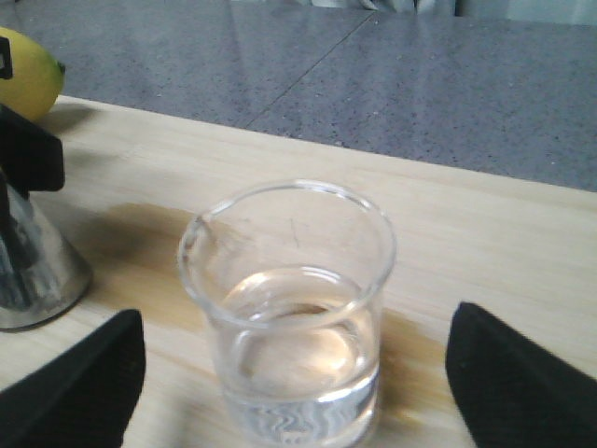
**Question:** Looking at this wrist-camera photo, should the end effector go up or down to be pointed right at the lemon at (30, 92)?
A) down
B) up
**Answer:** B

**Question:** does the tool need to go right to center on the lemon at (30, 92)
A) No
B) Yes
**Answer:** A

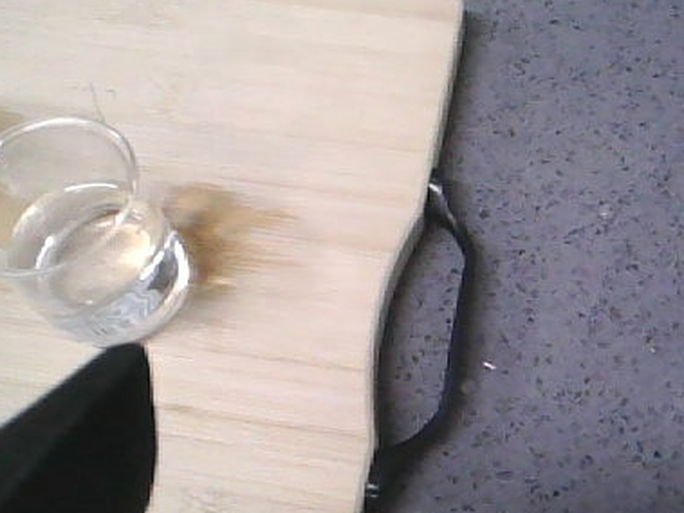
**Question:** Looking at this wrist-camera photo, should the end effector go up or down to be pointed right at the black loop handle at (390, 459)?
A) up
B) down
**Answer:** B

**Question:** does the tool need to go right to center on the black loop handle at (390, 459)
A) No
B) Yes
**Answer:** A

